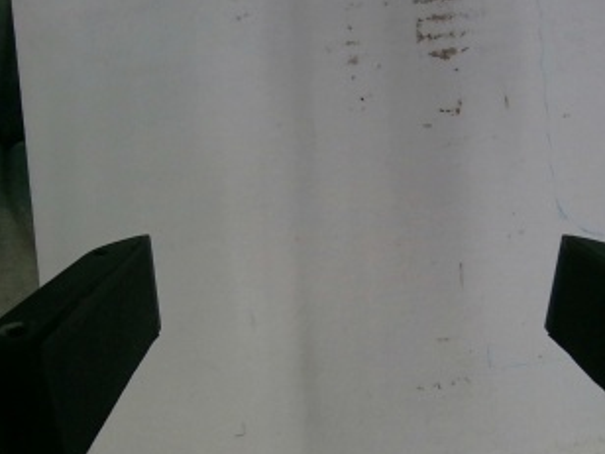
What's the spatial distance between the surface at (254, 317) and the surface at (0, 73)? Use m.
Answer:
0.362 meters
what is distance of the surface at (254, 317) to the camera
Use m.
Answer:
0.244 meters
Which object lies further away from the lens, the surface at (0, 73) or the surface at (480, 232)?
Answer:
The surface at (0, 73)
which of the surface at (73, 346) and the surface at (531, 299) does the camera see from farther away
Answer:
The surface at (531, 299)
At what distance from the camera does the surface at (110, 319) appear? Use m.
Answer:
0.077 meters
Range to the surface at (28, 319)? Use m.
Answer:
0.064 meters
